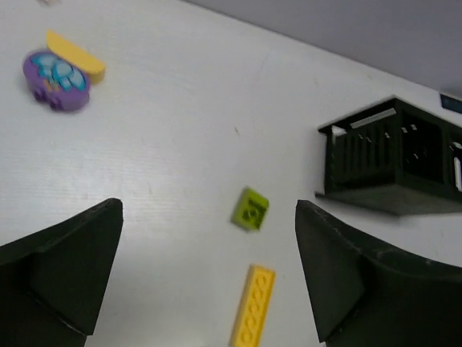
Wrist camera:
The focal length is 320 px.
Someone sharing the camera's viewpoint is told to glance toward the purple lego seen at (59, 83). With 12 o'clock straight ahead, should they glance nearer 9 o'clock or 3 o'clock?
9 o'clock
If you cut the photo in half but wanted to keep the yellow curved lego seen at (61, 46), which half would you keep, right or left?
left
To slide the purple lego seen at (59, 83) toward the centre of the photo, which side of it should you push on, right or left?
left
